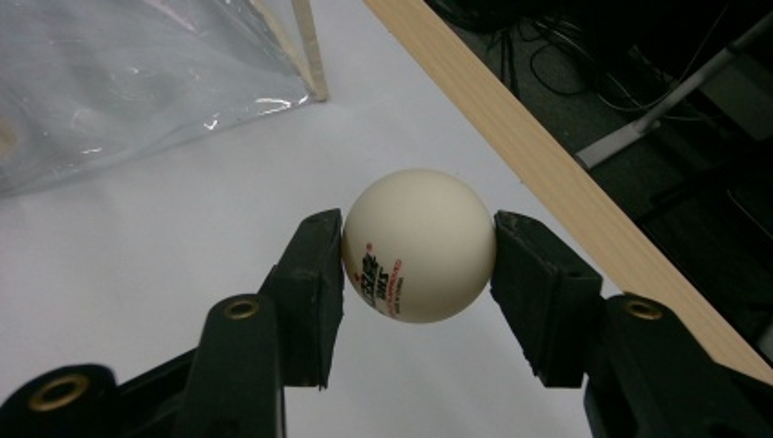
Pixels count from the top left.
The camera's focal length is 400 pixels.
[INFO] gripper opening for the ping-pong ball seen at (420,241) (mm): 35
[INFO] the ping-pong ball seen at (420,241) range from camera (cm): 8.3
